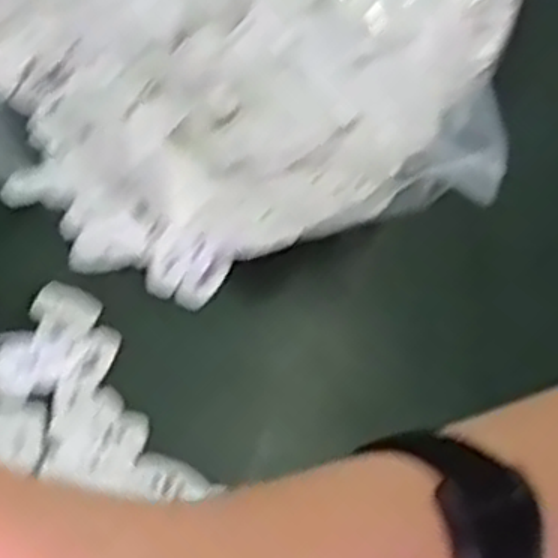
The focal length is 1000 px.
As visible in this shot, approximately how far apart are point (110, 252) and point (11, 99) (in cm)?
13.3

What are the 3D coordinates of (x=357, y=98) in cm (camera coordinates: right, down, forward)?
(3.7, -8.7, 48.3)

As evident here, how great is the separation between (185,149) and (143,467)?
0.542 ft

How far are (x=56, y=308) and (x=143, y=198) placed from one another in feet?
0.228

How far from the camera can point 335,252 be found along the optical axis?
0.467 metres

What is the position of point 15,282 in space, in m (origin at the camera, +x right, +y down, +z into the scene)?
(-0.120, 0.002, 0.444)

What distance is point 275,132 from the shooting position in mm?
487

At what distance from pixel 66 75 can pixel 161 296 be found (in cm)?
15.2

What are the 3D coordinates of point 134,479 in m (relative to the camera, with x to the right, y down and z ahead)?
(-0.057, 0.079, 0.393)

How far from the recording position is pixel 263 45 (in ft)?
1.657

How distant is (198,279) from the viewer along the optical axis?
1.493ft

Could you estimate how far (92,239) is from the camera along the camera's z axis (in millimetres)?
459

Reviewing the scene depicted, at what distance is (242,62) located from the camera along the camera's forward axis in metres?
0.504

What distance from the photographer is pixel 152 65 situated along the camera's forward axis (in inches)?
20.23

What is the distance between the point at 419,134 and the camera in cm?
48.5

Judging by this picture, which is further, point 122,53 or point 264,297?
point 122,53

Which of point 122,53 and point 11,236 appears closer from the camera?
point 11,236

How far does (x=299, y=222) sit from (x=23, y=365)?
139 mm

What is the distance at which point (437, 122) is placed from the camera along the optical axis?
0.489 meters

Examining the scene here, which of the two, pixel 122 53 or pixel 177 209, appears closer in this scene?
pixel 177 209

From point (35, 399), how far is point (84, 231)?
0.089m
